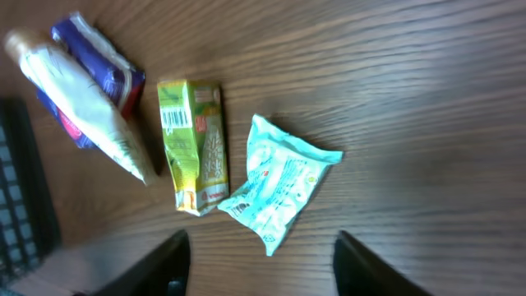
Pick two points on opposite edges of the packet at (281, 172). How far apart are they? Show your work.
Actual size ≈ 9.9 cm
Opposite edges: (255, 232), (297, 138)
Size in pixels = √((297 - 255)² + (232 - 138)²) = 103 px
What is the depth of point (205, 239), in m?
0.340
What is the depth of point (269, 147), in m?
0.236
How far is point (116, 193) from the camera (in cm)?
42.0
